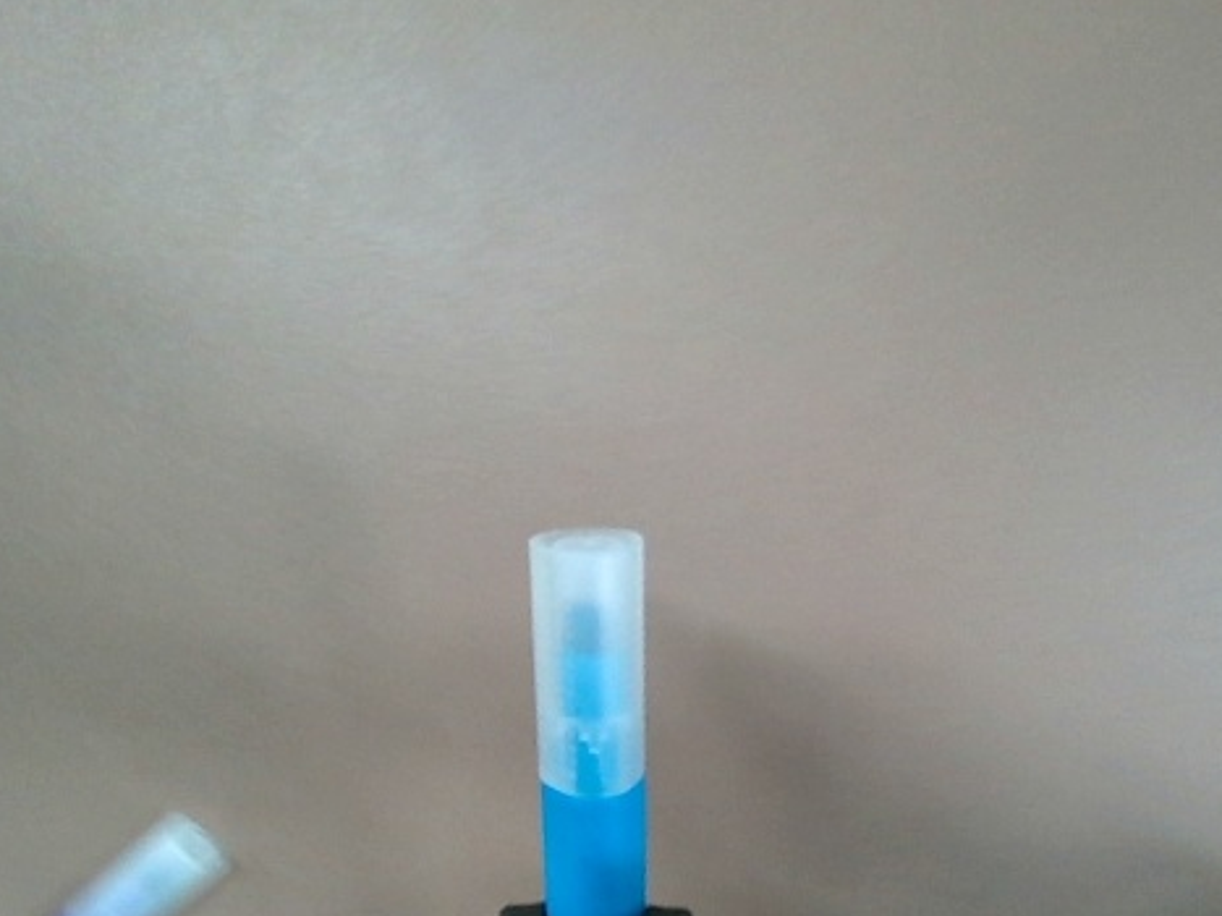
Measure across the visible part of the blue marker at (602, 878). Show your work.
Real span ≈ 1.4 cm
Edge pixels: (544, 880), (643, 878)
Span in pixels = √((643 - 544)² + (880 - 878)²) = 99 px
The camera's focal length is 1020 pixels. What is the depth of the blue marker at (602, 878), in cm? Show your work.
Distance = focal length × real span / span in pixels = 1020 × 1.4 / 99 = 14.4 cm
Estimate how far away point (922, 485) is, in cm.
24.1
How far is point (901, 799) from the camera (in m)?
0.251
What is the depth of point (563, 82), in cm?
22.9
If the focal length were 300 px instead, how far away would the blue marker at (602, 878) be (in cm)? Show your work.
Distance = focal length × real span / span in pixels = 300 × 1.4 / 99 = 4.2 cm
